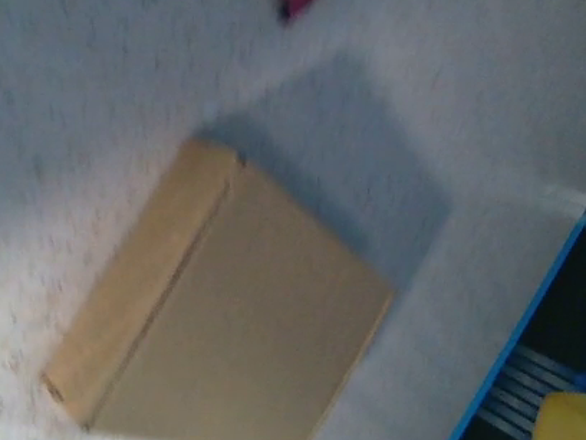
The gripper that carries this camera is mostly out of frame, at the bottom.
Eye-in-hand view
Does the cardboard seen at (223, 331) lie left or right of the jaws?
Left
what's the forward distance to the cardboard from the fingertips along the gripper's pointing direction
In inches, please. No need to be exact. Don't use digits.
Six inches
